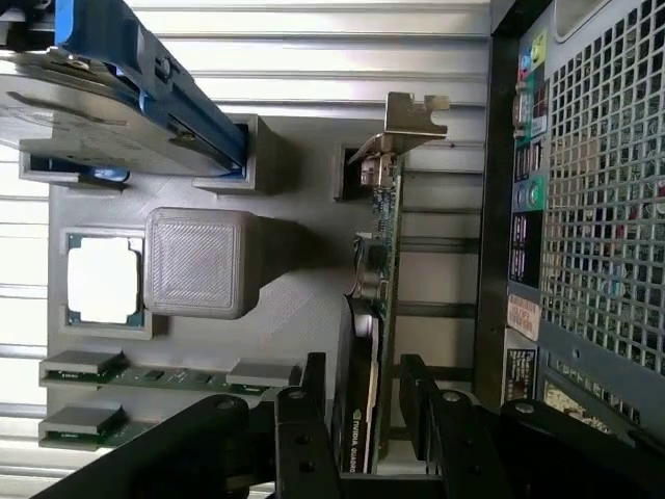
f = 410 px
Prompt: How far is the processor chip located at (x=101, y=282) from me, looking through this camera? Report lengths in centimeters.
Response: It's roughly 24 centimeters from the lens.

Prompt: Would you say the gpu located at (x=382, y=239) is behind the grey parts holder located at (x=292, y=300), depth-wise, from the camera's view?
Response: no

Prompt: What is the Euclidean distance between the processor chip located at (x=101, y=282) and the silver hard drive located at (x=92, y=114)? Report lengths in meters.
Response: They're about 0.14 meters apart.

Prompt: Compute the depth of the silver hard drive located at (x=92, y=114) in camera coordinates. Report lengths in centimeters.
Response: 13 centimeters.

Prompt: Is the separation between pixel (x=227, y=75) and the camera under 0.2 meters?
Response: no

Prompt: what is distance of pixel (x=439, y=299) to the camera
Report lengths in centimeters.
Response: That's 25 centimeters.

